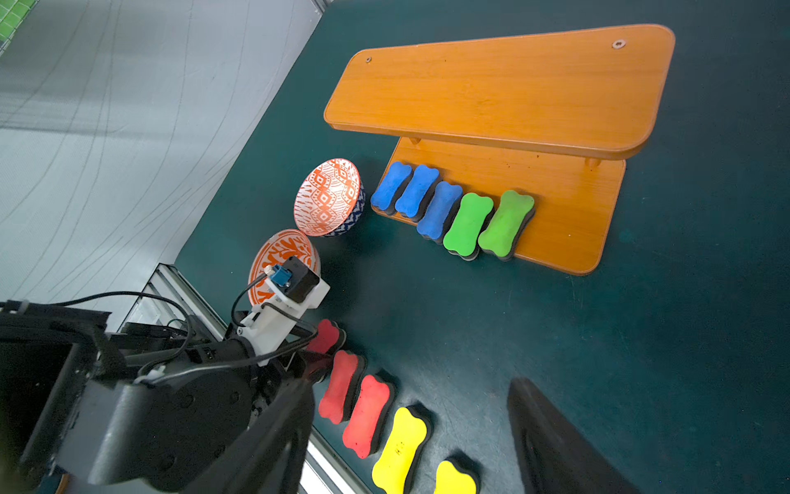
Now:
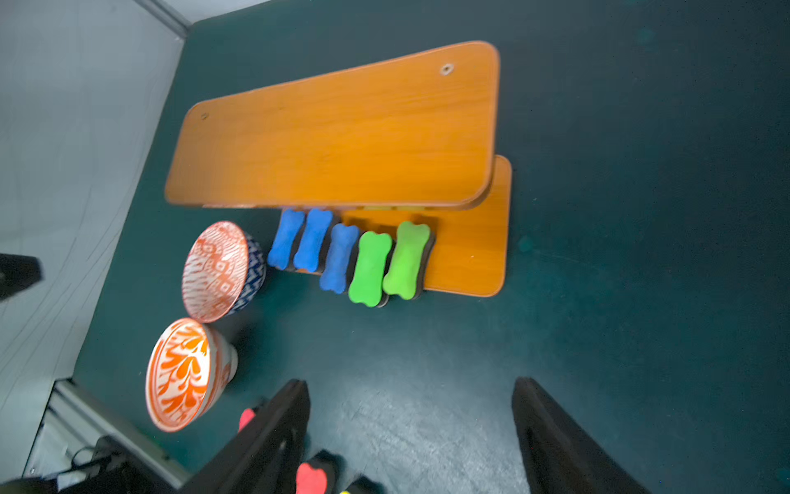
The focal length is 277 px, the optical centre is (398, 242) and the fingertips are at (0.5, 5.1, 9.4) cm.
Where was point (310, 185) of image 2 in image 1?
[466, 121]
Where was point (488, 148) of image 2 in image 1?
[653, 110]
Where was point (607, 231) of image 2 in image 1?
[719, 240]
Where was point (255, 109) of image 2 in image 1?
[419, 59]
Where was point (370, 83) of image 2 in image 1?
[538, 48]
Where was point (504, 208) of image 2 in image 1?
[612, 199]
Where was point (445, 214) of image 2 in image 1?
[549, 193]
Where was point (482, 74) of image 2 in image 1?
[656, 51]
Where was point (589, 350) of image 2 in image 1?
[677, 345]
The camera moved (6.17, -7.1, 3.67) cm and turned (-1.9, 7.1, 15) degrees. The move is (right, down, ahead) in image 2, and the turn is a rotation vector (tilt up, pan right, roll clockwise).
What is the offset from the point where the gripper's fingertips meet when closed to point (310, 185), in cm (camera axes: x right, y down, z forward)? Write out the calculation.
Same point in image 1: (466, 121)
Lens distortion: small
Corrected for the turn = (466, 121) rotated by (1.9, -7.1, -15) degrees = (397, 103)
Shift in x = 397 - 310 = 87 px
Pixels from centre = 397 - 398 = -1 px
Depth = (focal length · move right - pixels from centre · move ahead) / shift = (277 · 6.17 - (-1) · 3.67) / 87 = (1709.09 - (-3.67)) / 87 = 1712.76 / 87 = 19.7 cm
Right of the camera ≈ -6.3 cm
Down from the camera ≈ -3.8 cm
From the fingertips = (right, down, depth) - fingertips = (-6.3, -3.8, 19.7) - (0.5, 5.1, 9.4) = (-6.8, -8.9, 10.3) cm
Between the fingers? no
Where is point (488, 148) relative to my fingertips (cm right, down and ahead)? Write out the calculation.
Same point in image 1: (653, 110)
Lens distortion: small
Corrected for the turn = (653, 110) rotated by (1.9, -7.1, -15) degrees = (561, 58)
Shift in y = 58 - 148 = -90 px
Pixels from centre = 58 - 242 = -184 px
Depth = (focal length · move down - pixels from centre · move ahead) / shift = (277 · (-7.1) - (-184) · 3.67) / (-90) = (-1966.7 - (-675.28)) / (-90) = -1291.42 / (-90) = 14.3 cm
Right of the camera ≈ 4.6 cm
Down from the camera ≈ -4.6 cm
From the fingertips = (right, down, depth) - fingertips = (4.6, -4.6, 14.3) - (0.5, 5.1, 9.4) = (4.1, -9.7, 4.9) cm
Between the fingers? no
